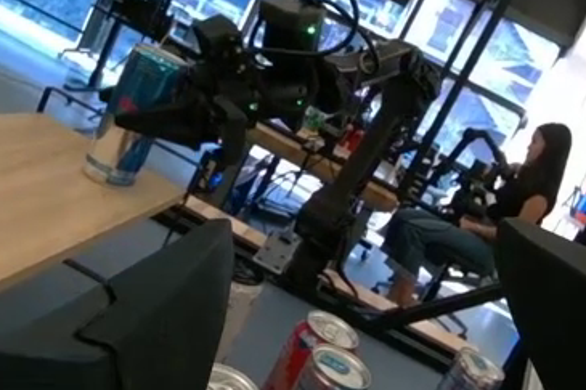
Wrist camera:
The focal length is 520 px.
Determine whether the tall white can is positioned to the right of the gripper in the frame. No.
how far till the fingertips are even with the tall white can Approximately 10.4 inches.
